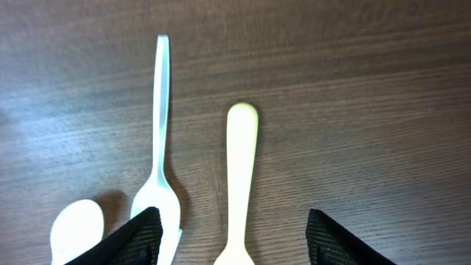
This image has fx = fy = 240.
From the camera's view, which side of the gripper, left or right, is opposite the side the white fork near (156, 195) is on? Right.
Counting pixel columns from the left edge, does the white fork near (156, 195) sit in a lower-numbered column than the white spoon near (243, 117)? Yes.
If the photo were read like a map with north at the top, which of the white fork near (156, 195) or the white spoon near (243, 117) would be further south? The white fork.
Suppose the gripper picks items starting from the bottom of the frame and working up. Which of the white spoon near (243, 117) or the white fork near (156, 195) does it pick second? The white spoon.
